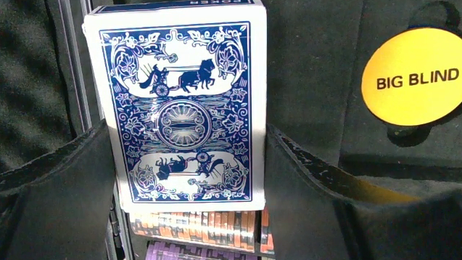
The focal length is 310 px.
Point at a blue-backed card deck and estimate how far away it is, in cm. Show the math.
Pixel: (178, 52)
Edges: (100, 106), (265, 103)
Size in pixels = √((265 − 100)² + (106 − 103)²) = 165 px
Actual size ≈ 6.3 cm
Distance from the camera = focal length × actual size ÷ size in pixels = 310 × 6.3 ÷ 165 = 11.8 cm
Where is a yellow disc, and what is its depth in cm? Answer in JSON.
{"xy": [418, 74], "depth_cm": 14.2}
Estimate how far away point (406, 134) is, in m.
0.15
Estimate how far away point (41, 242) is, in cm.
7.0
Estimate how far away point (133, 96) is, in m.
0.12
